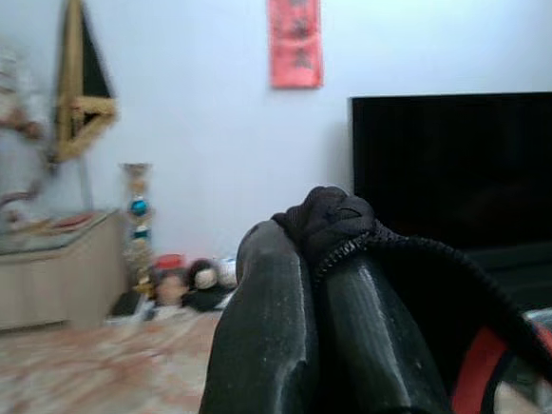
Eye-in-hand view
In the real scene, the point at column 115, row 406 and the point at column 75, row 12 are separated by 1159 millimetres, point to point.
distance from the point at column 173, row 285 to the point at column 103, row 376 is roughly 659 millimetres
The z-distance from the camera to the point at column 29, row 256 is 787 millimetres.
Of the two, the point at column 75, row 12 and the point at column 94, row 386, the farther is the point at column 75, row 12.
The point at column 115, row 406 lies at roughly 508 millimetres from the camera.
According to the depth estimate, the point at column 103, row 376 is 581 millimetres from the camera.
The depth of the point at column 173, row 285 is 1237 millimetres.
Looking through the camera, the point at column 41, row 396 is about 539 millimetres away.
